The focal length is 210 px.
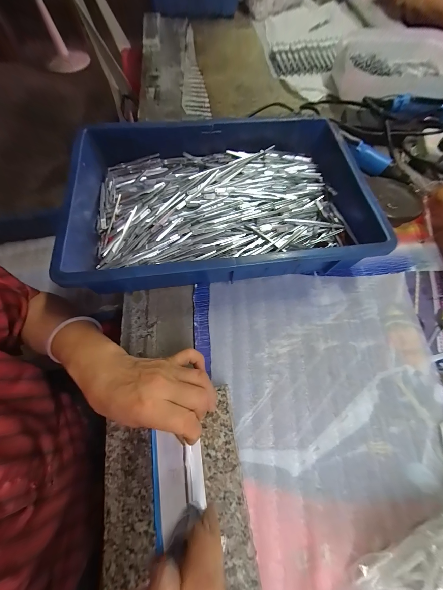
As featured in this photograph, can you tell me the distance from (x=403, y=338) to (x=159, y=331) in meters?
0.346

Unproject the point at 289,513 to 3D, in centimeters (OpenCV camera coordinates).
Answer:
(7.2, 23.4, 22.3)

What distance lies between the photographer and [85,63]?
173.3cm

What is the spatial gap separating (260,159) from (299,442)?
1.471ft

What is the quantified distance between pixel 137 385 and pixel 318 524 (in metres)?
0.244

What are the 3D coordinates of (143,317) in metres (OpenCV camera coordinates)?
(-0.113, 0.032, 0.302)

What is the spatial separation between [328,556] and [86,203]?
1.822 feet

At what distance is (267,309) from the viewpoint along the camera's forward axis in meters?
0.309

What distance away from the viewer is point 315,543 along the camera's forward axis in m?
0.217

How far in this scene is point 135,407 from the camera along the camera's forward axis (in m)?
0.180

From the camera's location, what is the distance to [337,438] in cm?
25.3

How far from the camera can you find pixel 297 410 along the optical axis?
26.2 cm

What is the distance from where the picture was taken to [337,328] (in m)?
0.304

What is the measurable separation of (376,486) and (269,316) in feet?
0.731

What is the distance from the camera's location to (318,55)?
1.846ft

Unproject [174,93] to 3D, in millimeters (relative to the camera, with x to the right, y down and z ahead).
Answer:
(-121, -517, 537)

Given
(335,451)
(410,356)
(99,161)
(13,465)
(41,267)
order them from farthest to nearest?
(41,267) > (99,161) > (410,356) > (335,451) > (13,465)

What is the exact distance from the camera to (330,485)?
0.769 ft

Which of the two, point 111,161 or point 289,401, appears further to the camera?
point 111,161

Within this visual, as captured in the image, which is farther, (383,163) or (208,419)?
(383,163)

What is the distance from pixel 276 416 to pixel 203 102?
686mm

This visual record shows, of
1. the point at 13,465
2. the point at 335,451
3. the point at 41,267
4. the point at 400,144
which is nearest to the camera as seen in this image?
the point at 13,465
